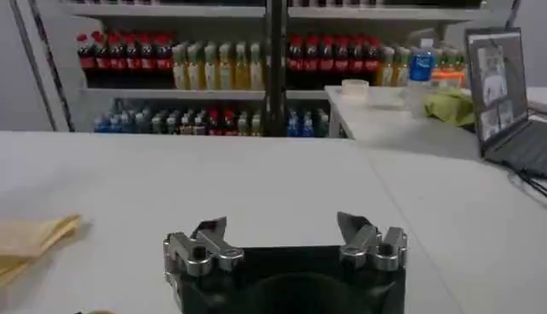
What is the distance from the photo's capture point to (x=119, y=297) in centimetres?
27.3

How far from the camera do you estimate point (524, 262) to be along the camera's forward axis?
0.319m

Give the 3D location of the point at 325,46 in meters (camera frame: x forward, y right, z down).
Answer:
(1.312, 0.237, -0.506)

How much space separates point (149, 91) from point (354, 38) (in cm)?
101.1

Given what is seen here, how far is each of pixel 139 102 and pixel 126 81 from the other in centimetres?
24.5

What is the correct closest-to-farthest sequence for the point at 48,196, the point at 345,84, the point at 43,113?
the point at 48,196 → the point at 345,84 → the point at 43,113

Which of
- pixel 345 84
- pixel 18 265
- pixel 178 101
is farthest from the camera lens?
pixel 178 101

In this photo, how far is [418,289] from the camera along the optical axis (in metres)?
0.285

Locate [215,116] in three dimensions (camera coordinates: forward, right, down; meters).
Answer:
(1.423, -0.290, -0.202)

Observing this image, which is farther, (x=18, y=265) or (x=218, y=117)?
(x=218, y=117)

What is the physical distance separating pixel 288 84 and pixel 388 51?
483mm

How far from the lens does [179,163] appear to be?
1.745ft

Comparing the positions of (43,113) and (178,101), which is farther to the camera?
(43,113)

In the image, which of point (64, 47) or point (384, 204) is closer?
point (384, 204)

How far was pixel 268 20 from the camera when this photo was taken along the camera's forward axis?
1158mm

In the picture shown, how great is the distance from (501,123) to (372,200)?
433 mm

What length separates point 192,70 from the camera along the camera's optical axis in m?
1.333

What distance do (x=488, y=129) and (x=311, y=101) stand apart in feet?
3.387

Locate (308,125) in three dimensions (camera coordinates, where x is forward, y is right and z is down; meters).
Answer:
(1.419, 0.175, -0.155)

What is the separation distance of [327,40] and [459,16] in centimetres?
58.7

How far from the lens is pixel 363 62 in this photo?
1322 millimetres

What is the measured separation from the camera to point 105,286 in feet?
0.933

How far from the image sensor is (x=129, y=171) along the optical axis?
50.2 cm
